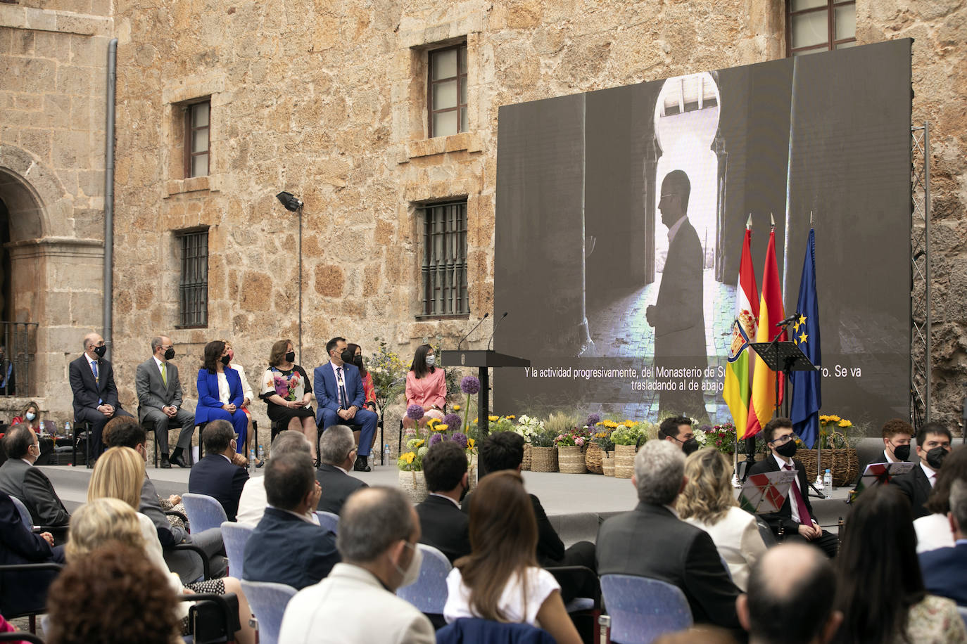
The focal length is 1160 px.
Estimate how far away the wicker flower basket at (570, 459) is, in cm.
1043.0
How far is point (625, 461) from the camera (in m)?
9.750
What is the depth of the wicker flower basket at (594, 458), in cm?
1028.9
